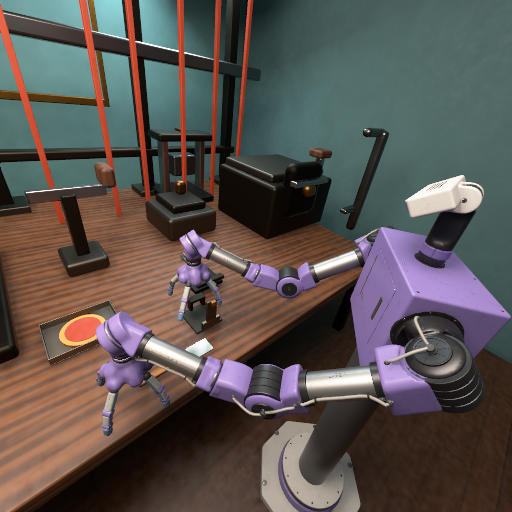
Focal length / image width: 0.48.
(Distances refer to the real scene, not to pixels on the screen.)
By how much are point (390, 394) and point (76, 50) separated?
349.0cm

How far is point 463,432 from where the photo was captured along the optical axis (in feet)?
5.579

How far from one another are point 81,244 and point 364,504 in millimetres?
1994

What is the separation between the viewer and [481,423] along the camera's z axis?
5.800 feet

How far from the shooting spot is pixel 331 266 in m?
0.939

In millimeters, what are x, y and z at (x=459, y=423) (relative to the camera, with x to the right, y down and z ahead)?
(1387, 1142, 1748)

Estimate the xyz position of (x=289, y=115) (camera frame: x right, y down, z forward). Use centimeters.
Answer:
(41.8, -175.3, 320.0)

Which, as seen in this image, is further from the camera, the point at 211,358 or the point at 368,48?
the point at 368,48

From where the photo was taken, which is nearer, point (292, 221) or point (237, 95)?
point (292, 221)

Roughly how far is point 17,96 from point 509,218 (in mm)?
4264

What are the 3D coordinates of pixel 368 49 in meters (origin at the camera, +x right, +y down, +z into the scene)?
(1.044, -1.917, 2.381)

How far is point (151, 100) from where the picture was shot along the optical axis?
3.006 metres

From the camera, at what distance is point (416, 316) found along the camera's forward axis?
20.64 inches

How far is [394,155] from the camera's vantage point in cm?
246.9

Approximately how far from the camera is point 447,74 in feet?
6.673

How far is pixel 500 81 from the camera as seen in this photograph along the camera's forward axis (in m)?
1.840

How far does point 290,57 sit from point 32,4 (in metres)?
2.409

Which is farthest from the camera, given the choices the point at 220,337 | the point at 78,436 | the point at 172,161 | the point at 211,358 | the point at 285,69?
the point at 285,69

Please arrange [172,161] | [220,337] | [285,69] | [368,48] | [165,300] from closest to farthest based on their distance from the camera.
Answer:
1. [220,337]
2. [165,300]
3. [172,161]
4. [368,48]
5. [285,69]

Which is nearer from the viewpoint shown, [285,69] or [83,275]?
[83,275]

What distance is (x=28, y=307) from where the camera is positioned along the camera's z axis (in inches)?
44.72

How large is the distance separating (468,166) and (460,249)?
0.708 m

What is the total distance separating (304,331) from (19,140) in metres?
3.201
